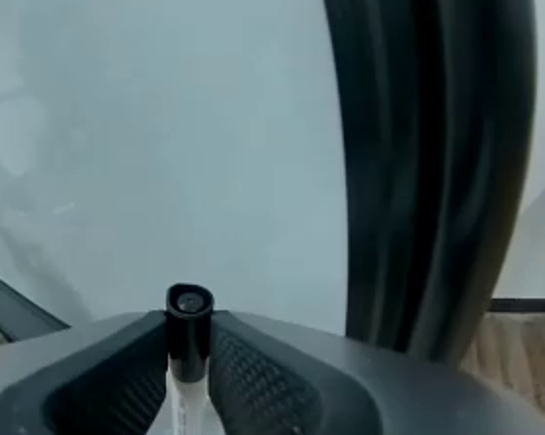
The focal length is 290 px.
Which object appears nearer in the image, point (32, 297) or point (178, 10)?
point (178, 10)

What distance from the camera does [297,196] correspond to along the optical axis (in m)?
0.095

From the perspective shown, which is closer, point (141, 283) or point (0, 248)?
point (141, 283)

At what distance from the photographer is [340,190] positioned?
0.294 ft

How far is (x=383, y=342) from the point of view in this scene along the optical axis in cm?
11.1

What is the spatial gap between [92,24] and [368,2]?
0.298 ft

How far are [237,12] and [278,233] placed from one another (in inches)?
2.82

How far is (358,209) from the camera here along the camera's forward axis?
8.8cm

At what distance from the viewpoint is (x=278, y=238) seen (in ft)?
0.352

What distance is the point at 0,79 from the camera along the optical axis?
10.5 centimetres

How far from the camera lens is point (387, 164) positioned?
0.076m

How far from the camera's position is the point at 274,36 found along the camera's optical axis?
69 mm

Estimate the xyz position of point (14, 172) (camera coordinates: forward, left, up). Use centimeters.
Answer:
(14.8, 17.3, 2.6)

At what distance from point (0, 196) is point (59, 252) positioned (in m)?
0.081

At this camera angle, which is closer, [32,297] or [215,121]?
[215,121]

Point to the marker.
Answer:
(184,389)

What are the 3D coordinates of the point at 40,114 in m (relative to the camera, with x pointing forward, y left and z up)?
(0.111, 0.114, 0.051)

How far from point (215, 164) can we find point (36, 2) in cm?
10.6
